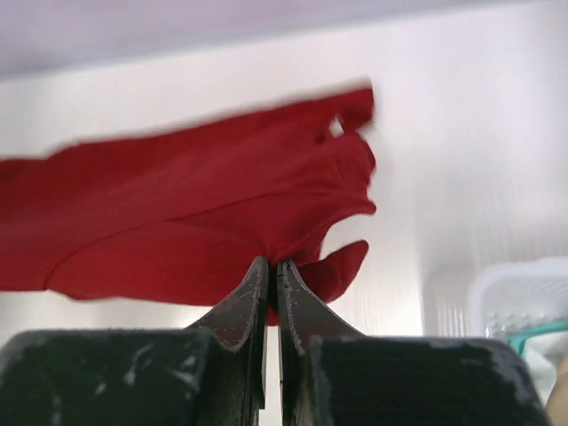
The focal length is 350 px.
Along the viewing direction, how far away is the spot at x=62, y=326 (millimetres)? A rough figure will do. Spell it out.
Five hundred eight millimetres.

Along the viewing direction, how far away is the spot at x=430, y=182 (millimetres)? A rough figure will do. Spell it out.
Four hundred thirty-nine millimetres.

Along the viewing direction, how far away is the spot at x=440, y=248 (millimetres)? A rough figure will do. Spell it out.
Four hundred eighteen millimetres.

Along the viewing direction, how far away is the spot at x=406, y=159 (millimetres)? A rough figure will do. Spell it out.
Four hundred fifty-three millimetres.

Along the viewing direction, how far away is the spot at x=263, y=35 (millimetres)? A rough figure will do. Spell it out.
Five hundred forty-six millimetres.

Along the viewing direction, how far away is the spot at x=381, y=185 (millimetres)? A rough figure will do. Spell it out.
Four hundred fifty-three millimetres.

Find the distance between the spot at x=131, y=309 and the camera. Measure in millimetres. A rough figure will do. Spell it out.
Four hundred eighty-nine millimetres.

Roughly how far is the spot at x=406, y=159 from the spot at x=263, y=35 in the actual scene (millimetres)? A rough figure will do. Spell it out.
Three hundred millimetres.

